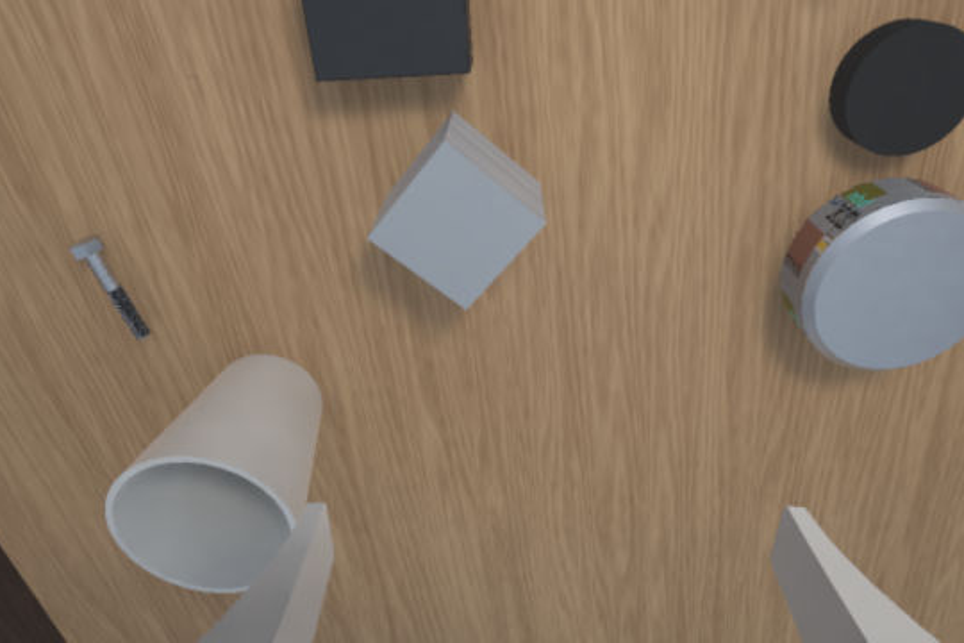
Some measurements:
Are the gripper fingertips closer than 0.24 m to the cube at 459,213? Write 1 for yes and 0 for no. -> 1
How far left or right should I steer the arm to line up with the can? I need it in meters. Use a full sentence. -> Taken left-right from the claw, the can is located 0.158 m right.
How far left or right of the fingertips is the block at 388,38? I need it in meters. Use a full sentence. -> The left/right displacement of the block at 388,38 relative to the tool tip is 0.051 m left.
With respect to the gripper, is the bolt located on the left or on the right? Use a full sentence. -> To bring the tool in line with the bolt, nudge it left.
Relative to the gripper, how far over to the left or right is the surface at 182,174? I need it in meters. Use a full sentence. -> The lateral shift required before the jaws line up with the surface at 182,174 is 0.153 m left.
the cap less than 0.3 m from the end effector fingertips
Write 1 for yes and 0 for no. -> 1
